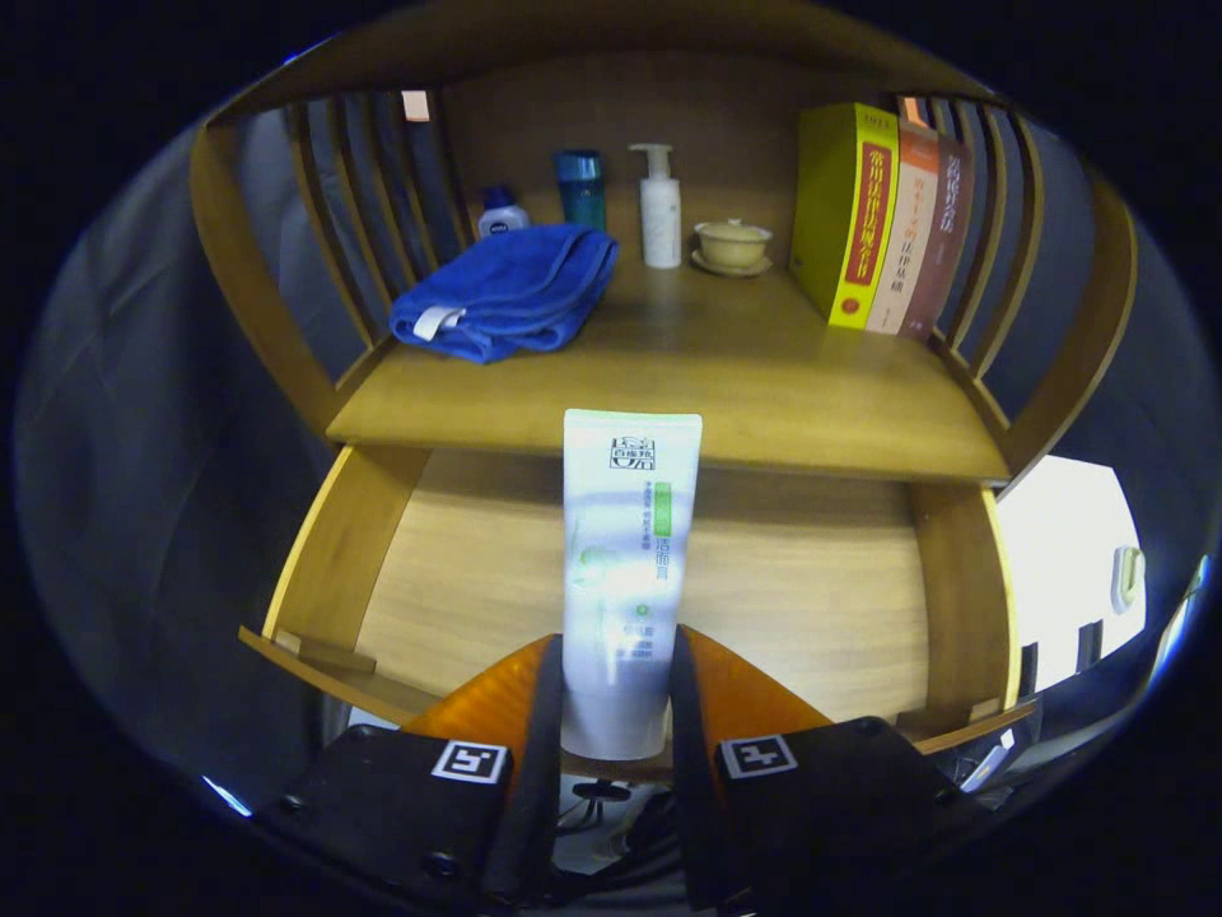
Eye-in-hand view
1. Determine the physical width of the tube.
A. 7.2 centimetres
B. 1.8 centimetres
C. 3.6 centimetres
C
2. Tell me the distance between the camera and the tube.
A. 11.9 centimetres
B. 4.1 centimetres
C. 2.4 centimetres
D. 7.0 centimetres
A
